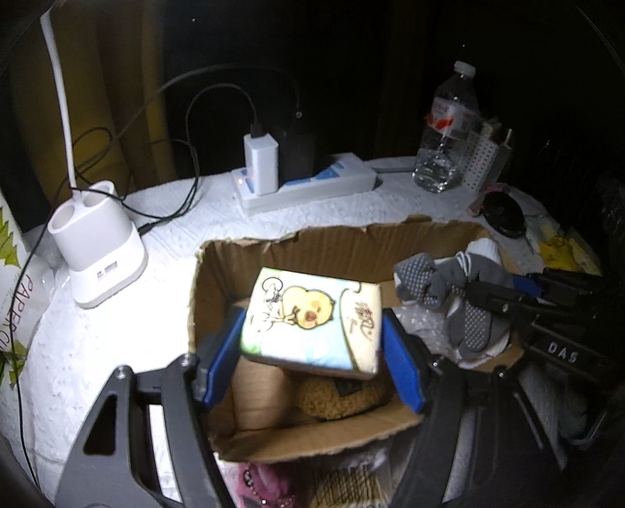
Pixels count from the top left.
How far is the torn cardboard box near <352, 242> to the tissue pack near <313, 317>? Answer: That's roughly 87 millimetres.
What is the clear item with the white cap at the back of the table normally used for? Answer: Holding water or another drink
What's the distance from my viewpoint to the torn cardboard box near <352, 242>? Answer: It's roughly 177 millimetres from the lens.
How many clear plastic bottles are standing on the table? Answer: There is one clear plastic bottle.
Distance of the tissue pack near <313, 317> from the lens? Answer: 104 millimetres, roughly.
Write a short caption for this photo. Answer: Gripper holding a cartoon-printed pack over a cardboard box
